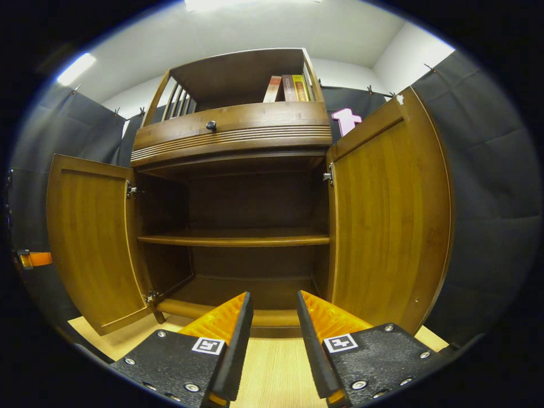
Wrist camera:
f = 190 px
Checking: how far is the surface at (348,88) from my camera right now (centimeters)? 97.0 cm
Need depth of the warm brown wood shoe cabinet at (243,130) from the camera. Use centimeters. 40.5 cm
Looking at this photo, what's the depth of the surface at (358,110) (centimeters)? 93.0 cm
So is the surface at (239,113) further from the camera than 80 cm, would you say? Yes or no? no
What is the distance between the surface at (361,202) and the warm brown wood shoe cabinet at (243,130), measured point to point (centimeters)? 32.2 cm
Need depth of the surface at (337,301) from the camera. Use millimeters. 349 mm
